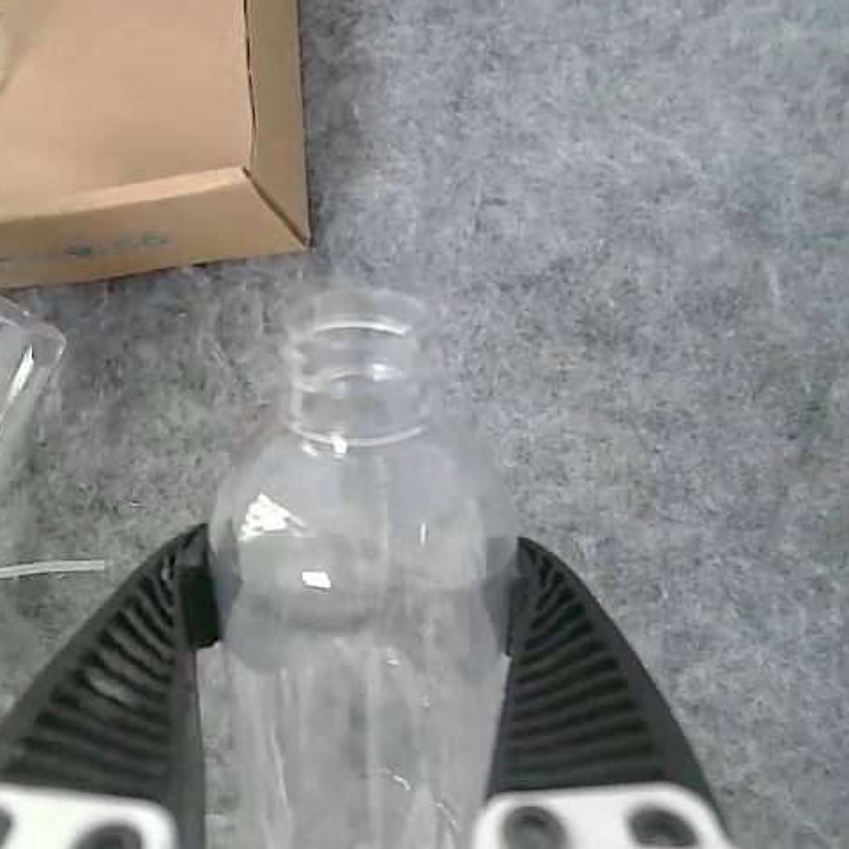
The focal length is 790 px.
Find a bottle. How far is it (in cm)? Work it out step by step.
Location: (308, 600)
Opposite edges: (214, 569), (512, 569)
Span in the image = 512 - 214 = 298 px
True span ≈ 4.7 cm
Distance = focal length * true span / span in the image = 790 * 4.7 / 298 = 12.5 cm
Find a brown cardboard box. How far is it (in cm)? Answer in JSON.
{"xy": [138, 142], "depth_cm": 27.2}
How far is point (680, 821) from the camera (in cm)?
7.5
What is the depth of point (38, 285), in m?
0.27
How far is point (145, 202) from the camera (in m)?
0.20
